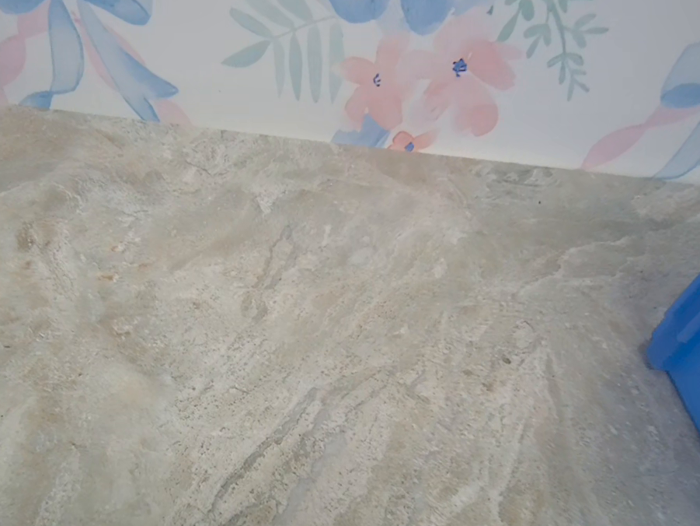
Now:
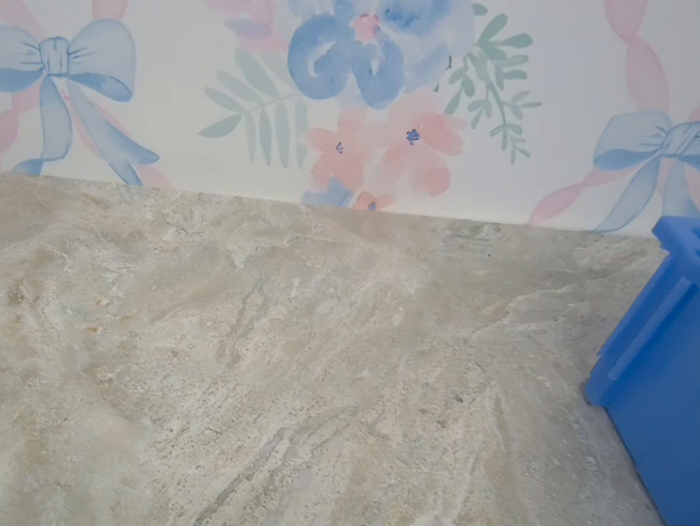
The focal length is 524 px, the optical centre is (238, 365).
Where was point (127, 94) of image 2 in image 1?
[143, 16]
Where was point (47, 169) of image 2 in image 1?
[57, 102]
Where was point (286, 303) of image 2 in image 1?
[316, 252]
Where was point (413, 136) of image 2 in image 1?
[460, 67]
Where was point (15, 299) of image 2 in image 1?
[24, 244]
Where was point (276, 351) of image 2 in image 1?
[306, 304]
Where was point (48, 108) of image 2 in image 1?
[58, 32]
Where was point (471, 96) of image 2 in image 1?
[529, 20]
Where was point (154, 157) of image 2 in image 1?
[173, 90]
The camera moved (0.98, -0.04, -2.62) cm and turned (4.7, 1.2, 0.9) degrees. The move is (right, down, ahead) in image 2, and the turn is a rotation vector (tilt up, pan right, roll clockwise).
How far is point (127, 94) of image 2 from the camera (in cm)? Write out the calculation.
Match in image 1: (143, 16)
Lens distortion: small, but non-square pixels can throw off triangulation
Depth by eye ≈ 47.2 cm
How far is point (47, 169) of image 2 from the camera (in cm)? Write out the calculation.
Match in image 1: (57, 102)
Lens distortion: small, but non-square pixels can throw off triangulation
Depth by eye ≈ 52.4 cm
